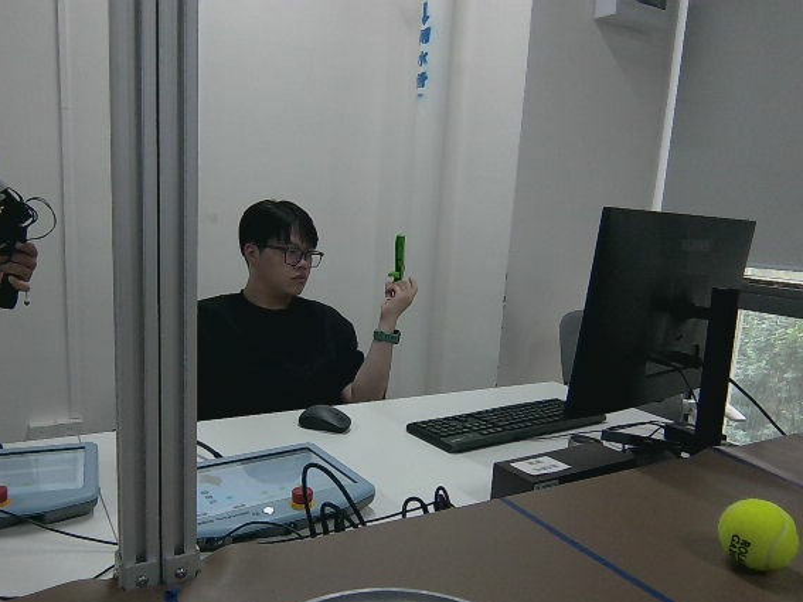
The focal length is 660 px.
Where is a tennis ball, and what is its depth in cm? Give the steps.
Location: (756, 534)
Endpoints: (758, 499), (758, 570)
Apparent size = 570 - 499 = 71 px
Physical size ≈ 6.6 cm
Depth = focal length * physical size / apparent size = 660 * 6.6 / 71 = 61.4 cm
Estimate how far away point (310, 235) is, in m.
1.683
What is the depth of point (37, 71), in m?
2.163
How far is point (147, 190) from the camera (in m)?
0.502
